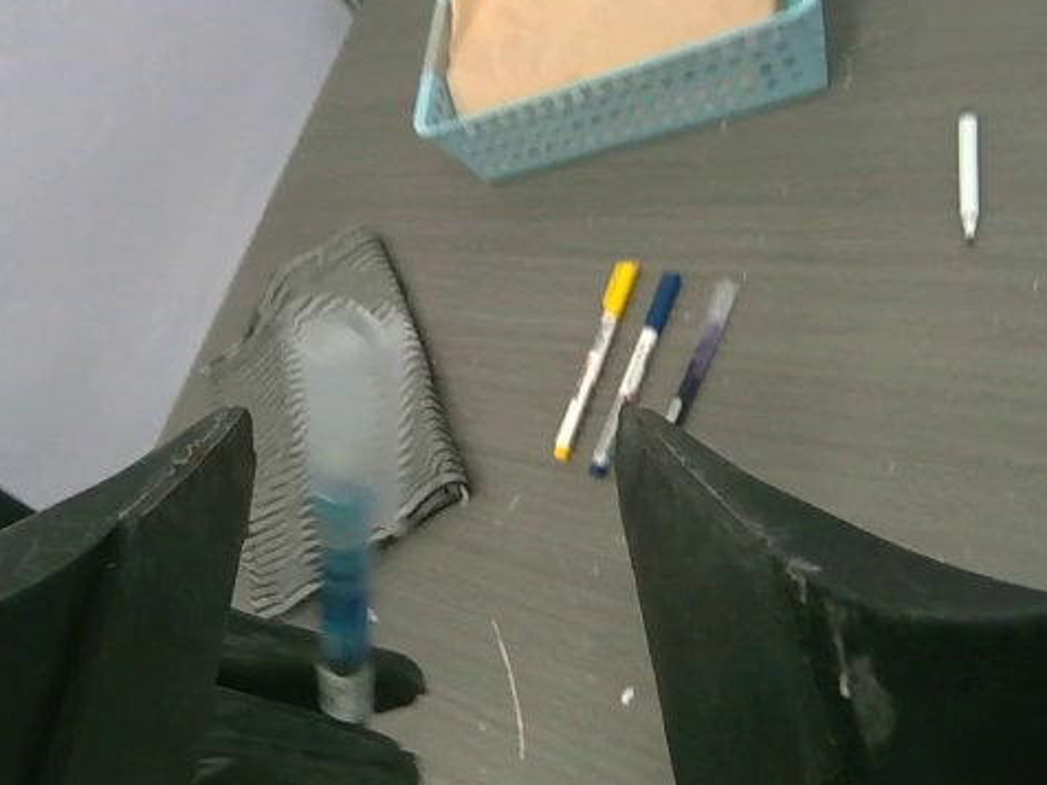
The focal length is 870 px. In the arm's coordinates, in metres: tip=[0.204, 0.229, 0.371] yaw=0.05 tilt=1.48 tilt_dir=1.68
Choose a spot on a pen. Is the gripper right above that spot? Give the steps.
Pen: at (667, 286)
Going straight down, the gripper lands at: (868, 714)
Gap right in the picture ≈ -0.052 m
Gap up in the picture ≈ 0.257 m
Picture right, in the arm's axes = (cos(yaw), sin(yaw)) = (cos(0.05), sin(0.05)) = (0.999, 0.050)
Picture up, in the arm's axes = (-sin(yaw), cos(yaw)) = (-0.050, 0.999)
Move = gap right × picture right + gap up × picture up = -0.052 × (0.999, 0.050) + 0.257 × (-0.050, 0.999) = (-0.065, 0.254) m
Target = tip + move = (0.204, 0.229) + (-0.065, 0.254) = (0.139, 0.483) m
Length of the move = √((-0.065)² + 0.254²) = 0.262 m
Lined up (within 0.02 m)? 0.262 ≥ 0.02, so no
